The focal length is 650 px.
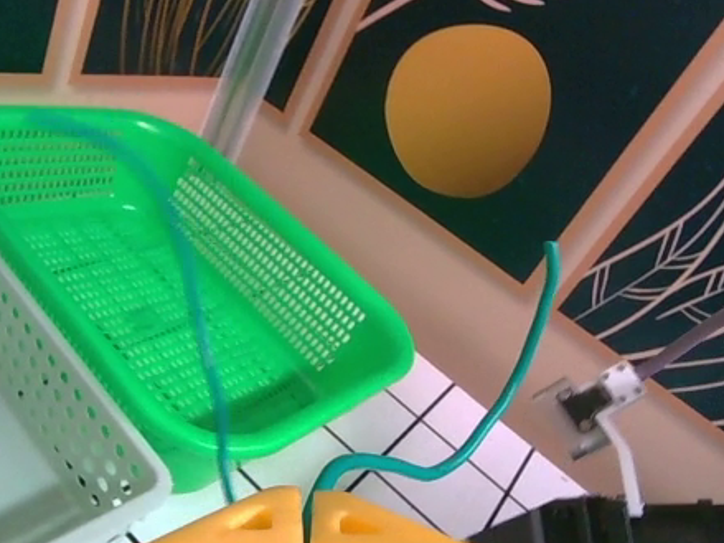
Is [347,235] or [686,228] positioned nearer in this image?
[686,228]

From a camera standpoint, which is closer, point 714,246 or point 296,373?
point 296,373

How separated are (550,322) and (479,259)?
9.8 centimetres

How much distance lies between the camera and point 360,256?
0.790m

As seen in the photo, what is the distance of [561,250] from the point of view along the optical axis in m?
0.682

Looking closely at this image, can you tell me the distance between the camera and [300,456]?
20.00 inches

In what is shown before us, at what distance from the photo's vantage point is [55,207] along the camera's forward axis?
587 mm

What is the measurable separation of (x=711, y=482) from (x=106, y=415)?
0.583 metres

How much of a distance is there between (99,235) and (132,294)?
8.3 cm

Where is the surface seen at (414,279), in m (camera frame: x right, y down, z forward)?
(0.059, 0.010, 0.763)

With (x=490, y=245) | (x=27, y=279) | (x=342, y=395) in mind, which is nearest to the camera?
(x=27, y=279)

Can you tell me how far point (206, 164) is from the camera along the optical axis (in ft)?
2.064

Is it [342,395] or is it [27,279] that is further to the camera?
[342,395]

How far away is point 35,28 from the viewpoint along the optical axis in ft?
1.756

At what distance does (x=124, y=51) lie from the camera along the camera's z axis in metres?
0.633

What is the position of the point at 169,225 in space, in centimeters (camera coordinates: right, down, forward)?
(-19.6, -4.7, 64.9)

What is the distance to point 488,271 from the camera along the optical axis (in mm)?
721

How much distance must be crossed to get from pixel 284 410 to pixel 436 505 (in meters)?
0.147

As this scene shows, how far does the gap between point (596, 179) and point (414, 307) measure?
0.241 metres

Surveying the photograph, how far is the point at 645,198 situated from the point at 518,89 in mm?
160

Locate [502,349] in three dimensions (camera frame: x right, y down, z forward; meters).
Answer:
(0.152, 0.085, 0.731)

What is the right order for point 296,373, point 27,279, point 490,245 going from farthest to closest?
point 490,245 > point 296,373 > point 27,279

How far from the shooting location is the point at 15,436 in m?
0.394
